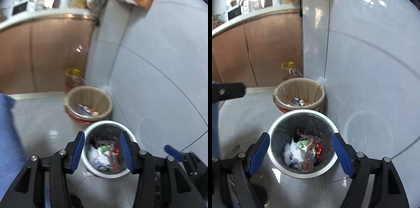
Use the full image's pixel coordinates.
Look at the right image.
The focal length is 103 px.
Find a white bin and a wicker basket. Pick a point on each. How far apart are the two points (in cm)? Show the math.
White bin: at (276, 123), depth ≈ 35.3 cm
Wicker basket: at (317, 88), depth ≈ 60.3 cm
Difference in the image plane ≈ 25.3 cm
Depth difference = 60.3 - 35.3 = 25.0 cm
Total distance = sqrt(difference in the image plane^2 + depth difference^2) = sqrt(25.3^2 + 25.0^2) = 35.6 cm
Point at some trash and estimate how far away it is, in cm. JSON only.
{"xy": [302, 151], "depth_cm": 36.4}
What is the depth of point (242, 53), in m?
0.673
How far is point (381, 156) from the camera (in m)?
0.116
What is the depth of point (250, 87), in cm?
93.5
